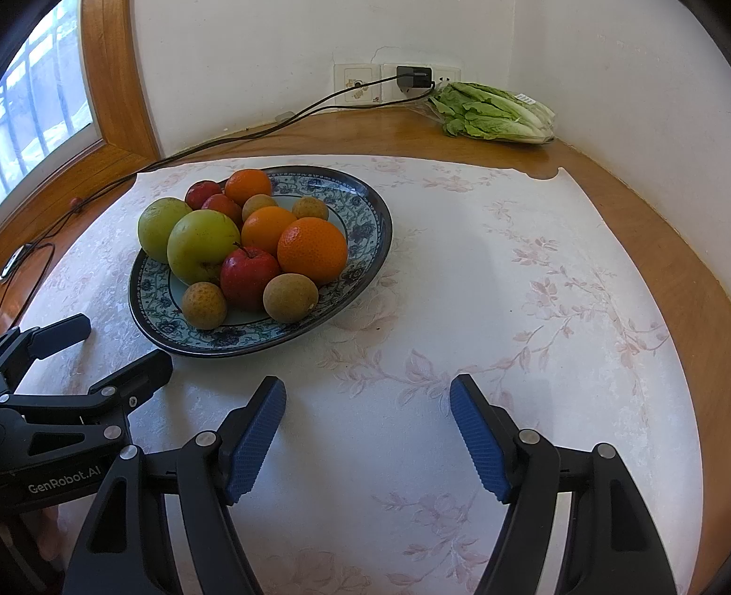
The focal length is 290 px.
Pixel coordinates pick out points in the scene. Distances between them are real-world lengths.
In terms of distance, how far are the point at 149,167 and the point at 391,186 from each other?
0.436 metres

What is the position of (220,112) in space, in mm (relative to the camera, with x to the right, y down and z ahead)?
(-253, -326, 384)

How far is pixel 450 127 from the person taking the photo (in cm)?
35.9

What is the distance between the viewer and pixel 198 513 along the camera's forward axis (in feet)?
0.142

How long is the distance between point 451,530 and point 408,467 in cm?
3.3

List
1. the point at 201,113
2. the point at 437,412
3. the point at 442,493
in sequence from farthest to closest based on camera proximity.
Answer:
the point at 201,113 > the point at 437,412 > the point at 442,493

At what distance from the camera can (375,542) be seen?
7.9 centimetres

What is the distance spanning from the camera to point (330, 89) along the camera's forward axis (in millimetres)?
427

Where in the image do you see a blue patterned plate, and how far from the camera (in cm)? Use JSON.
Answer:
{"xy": [369, 215], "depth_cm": 18.5}

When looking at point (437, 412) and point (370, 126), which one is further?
point (370, 126)

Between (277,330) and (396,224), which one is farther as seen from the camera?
(396,224)

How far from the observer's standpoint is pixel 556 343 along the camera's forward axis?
130 mm

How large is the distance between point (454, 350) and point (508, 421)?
55 millimetres

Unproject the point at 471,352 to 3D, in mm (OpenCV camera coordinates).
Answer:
(51, 26, 131)

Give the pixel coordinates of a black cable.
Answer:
(256, 135)

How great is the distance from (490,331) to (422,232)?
85 millimetres

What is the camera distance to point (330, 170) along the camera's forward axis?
0.706 feet

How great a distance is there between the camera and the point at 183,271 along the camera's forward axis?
0.439 feet

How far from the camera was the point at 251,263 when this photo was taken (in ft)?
0.428
